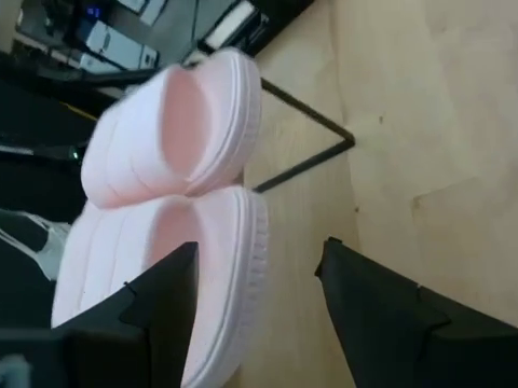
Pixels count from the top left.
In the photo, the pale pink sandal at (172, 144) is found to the left of the gripper.
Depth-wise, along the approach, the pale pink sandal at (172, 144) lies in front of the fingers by 4.0 inches.
